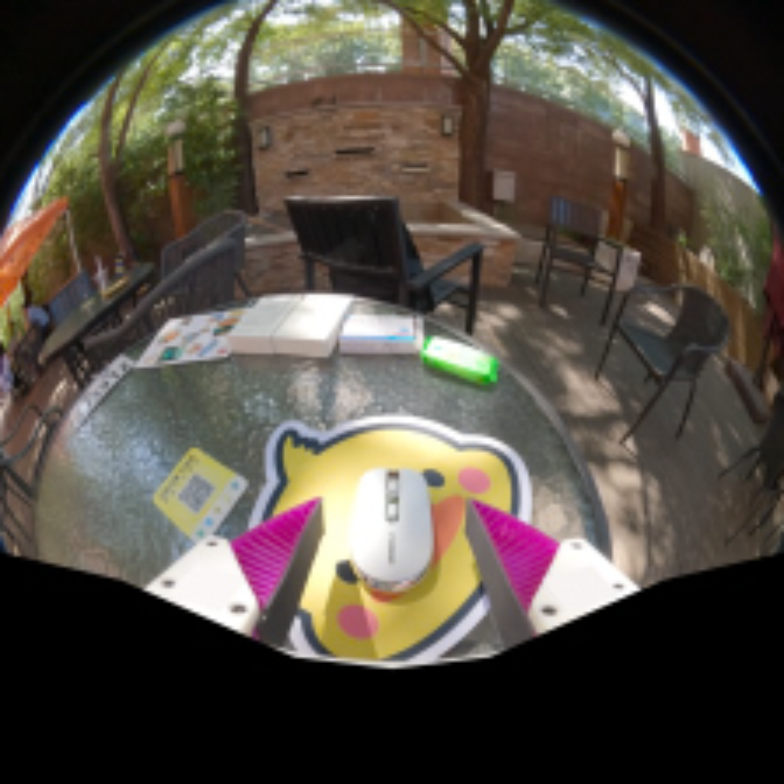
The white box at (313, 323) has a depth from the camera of 38.6cm.
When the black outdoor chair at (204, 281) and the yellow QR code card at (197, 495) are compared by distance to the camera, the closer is the yellow QR code card.
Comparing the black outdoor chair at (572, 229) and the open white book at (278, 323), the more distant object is the black outdoor chair.
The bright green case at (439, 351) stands 1.7cm high.
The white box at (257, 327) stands 2.9cm high.
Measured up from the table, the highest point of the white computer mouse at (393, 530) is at 2.9cm.
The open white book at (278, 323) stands 2.9cm high.
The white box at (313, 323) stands 2.8cm high.
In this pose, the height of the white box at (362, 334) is 1.8cm.
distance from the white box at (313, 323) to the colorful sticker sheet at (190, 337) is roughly 23.5cm
